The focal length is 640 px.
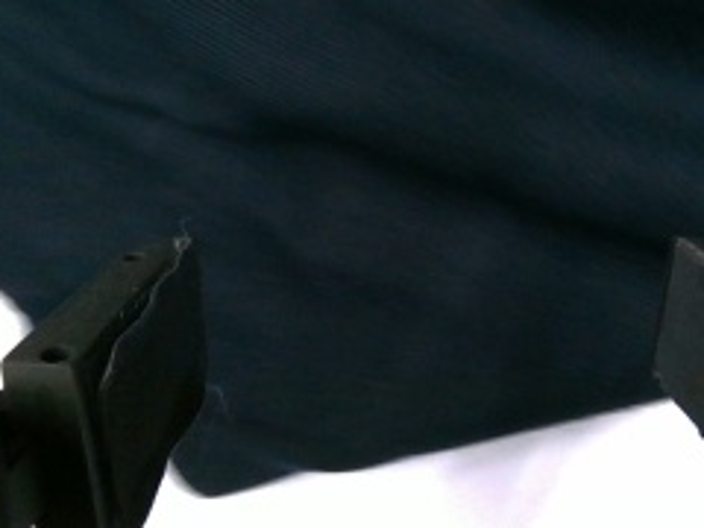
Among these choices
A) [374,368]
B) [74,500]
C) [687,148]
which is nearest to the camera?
[74,500]

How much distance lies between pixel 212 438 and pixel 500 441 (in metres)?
0.09

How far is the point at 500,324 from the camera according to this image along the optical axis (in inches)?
6.22

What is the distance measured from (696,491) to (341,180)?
4.60 inches

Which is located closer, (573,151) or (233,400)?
(573,151)

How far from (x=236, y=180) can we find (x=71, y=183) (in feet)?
0.20

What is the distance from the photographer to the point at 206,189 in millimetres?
184

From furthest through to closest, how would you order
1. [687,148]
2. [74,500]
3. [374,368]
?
[374,368] > [687,148] > [74,500]

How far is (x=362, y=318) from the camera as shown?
0.17 metres

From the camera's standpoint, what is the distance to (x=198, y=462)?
0.20m

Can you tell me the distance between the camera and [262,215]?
17.8cm

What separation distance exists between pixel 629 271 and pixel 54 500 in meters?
0.12

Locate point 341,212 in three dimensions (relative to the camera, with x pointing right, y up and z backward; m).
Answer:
(-0.002, 0.013, -0.168)

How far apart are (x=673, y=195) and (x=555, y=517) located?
0.286 feet

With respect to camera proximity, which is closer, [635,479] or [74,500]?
[74,500]

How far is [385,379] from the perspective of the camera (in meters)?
0.17

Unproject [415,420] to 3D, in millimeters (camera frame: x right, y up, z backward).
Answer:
(17, -42, -170)

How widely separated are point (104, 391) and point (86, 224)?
0.14m

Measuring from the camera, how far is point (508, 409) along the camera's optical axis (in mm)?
162

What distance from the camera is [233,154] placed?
17.9cm

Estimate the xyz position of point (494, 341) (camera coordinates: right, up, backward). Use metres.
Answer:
(0.036, -0.020, -0.159)

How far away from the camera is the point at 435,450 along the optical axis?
0.17 metres
